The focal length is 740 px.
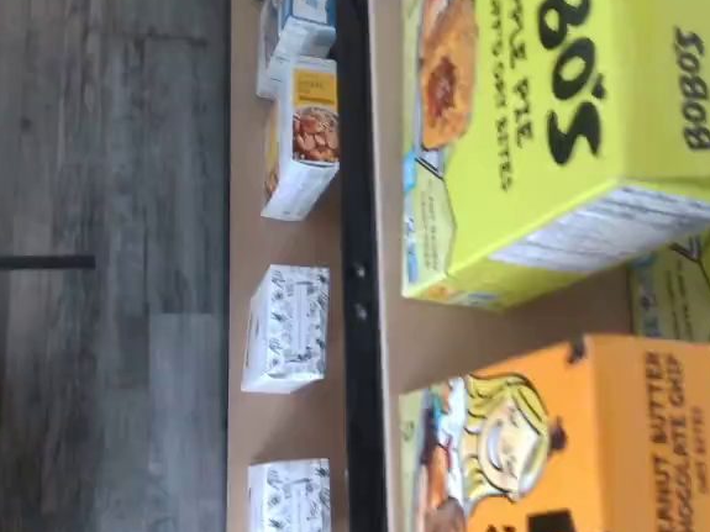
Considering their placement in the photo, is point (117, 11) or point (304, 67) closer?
point (304, 67)

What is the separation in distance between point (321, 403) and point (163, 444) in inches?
8.40

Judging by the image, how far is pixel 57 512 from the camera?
0.916m

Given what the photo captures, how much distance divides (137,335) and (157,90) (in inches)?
14.33

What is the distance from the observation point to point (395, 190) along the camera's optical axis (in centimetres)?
34.2

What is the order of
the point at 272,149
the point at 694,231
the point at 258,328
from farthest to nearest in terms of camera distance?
the point at 272,149
the point at 258,328
the point at 694,231

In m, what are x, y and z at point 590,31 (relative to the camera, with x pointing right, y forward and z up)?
(0.065, 0.209, 0.065)

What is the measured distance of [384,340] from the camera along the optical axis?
0.323 meters

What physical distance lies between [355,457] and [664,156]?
0.214 metres

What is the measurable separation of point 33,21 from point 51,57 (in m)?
0.062

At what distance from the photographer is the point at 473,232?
267 millimetres

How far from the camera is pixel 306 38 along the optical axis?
0.854 metres

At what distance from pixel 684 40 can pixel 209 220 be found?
36.11 inches

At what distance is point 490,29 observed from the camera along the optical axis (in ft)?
0.875

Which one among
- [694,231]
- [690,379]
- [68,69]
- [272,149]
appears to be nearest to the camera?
[690,379]

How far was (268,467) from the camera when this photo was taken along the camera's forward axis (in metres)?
0.749

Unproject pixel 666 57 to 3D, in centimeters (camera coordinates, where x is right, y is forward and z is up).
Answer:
(8.2, 20.0, 5.5)

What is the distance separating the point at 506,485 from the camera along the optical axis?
0.209 metres

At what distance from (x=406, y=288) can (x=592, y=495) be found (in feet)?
0.529

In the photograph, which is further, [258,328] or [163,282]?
[163,282]

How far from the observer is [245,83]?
1.069 metres

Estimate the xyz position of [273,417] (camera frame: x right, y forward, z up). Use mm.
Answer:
(-104, 943, -193)

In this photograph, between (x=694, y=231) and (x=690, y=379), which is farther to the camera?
(x=694, y=231)
